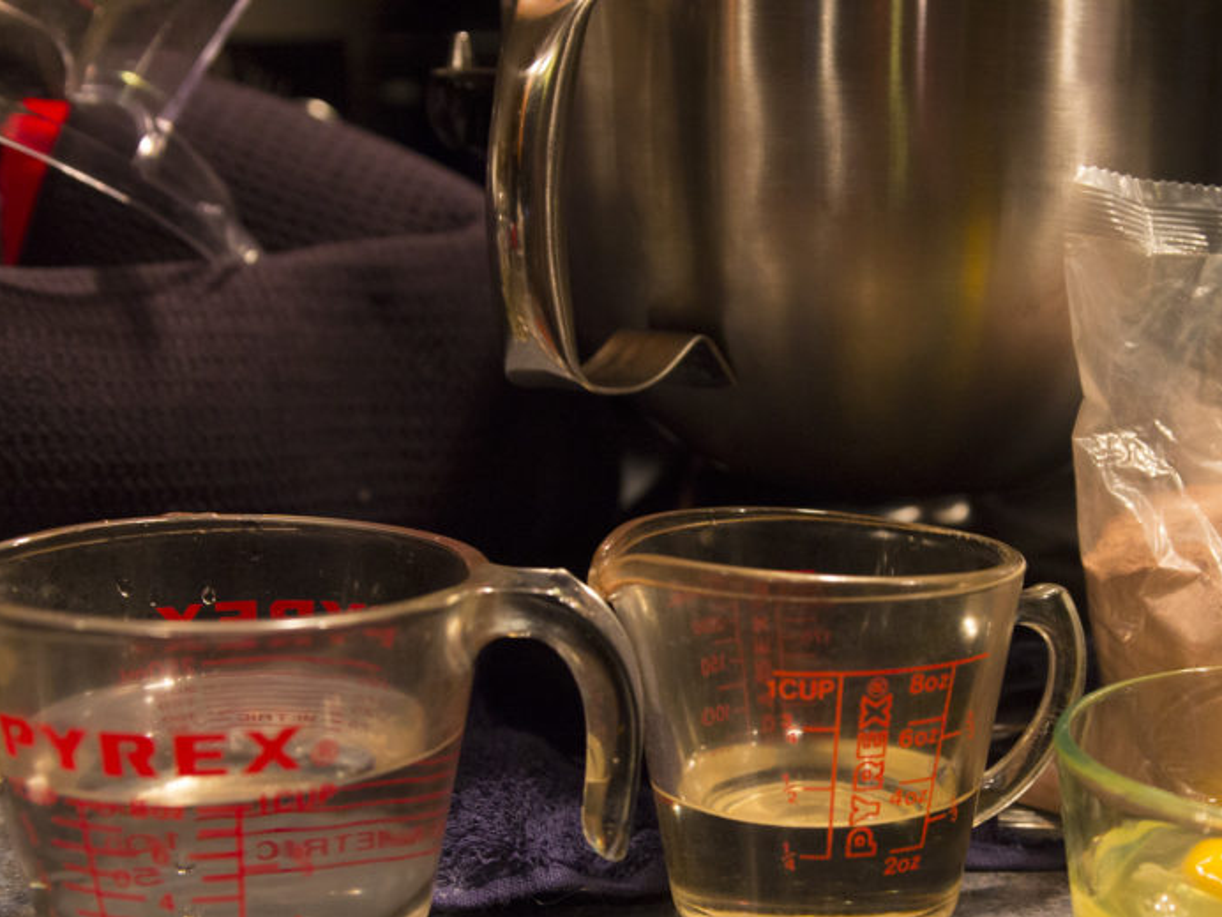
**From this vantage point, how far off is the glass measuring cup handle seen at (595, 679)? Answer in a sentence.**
In this image, the depth of the glass measuring cup handle seen at (595, 679) is roughly 52.4cm.

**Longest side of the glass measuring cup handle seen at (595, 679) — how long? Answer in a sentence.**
In real life, the glass measuring cup handle seen at (595, 679) is about 6.0cm long.

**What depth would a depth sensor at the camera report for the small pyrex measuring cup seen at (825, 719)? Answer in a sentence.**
As far as I can tell, the small pyrex measuring cup seen at (825, 719) is 52.7cm from the camera.

